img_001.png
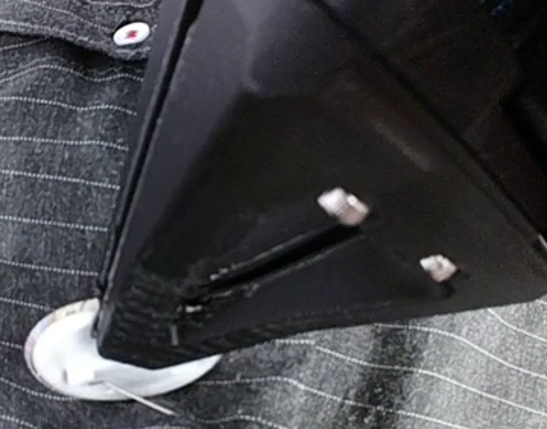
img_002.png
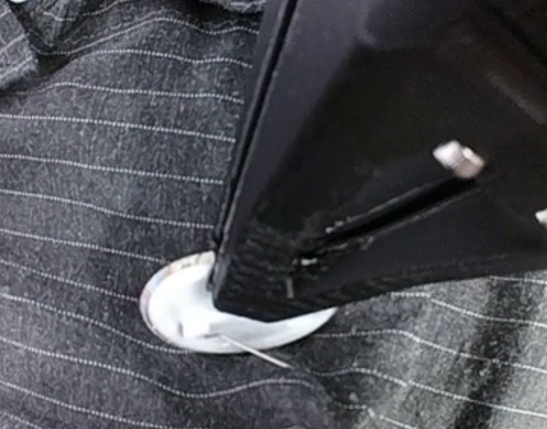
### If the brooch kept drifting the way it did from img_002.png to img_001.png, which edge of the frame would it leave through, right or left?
left

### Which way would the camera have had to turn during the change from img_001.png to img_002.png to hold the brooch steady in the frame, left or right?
right

